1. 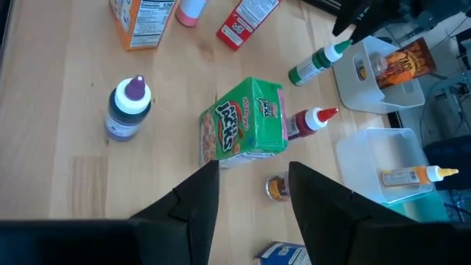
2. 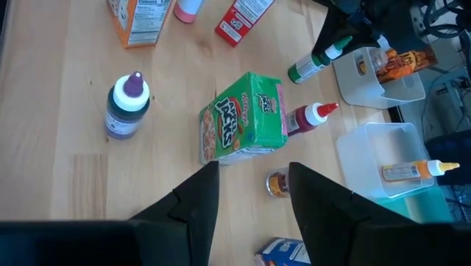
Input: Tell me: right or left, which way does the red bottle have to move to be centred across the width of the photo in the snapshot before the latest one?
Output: Left
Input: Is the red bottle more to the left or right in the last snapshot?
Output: Right
